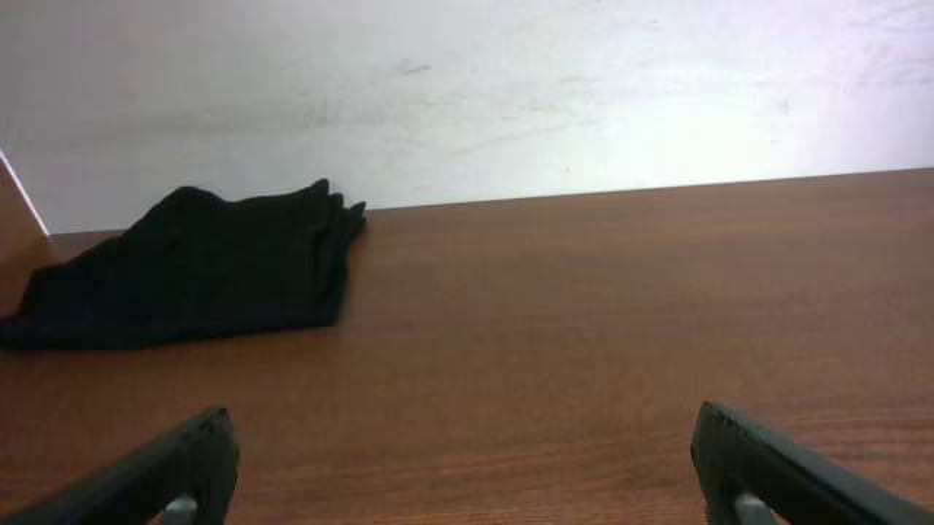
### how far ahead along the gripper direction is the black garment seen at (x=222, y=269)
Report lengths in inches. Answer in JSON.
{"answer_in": 13.7}

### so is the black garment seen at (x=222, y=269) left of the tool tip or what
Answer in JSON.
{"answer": true}

